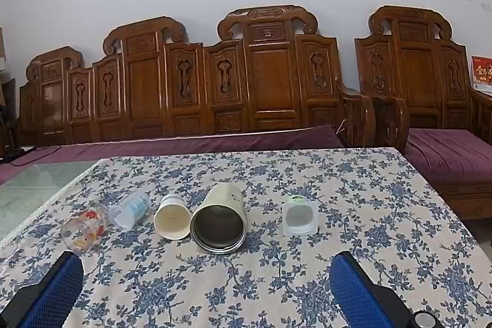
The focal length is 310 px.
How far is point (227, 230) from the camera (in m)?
0.527
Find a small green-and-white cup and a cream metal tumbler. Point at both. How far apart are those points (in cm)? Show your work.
Small green-and-white cup: at (299, 215), depth ≈ 50.5 cm
Cream metal tumbler: at (220, 219), depth ≈ 52.7 cm
Offset in the image plane ≈ 13.6 cm
Depth offset = 52.7 - 50.5 = 2.2 cm
Total distance = √(offset in the image plane² + depth offset²) = √(13.6² + 2.2²) = 13.8 cm
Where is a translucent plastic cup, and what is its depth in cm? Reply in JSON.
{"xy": [131, 208], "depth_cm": 59.2}
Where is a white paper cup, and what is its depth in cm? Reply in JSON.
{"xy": [171, 217], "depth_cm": 54.4}
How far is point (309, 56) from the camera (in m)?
1.410
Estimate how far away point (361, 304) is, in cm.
8.5
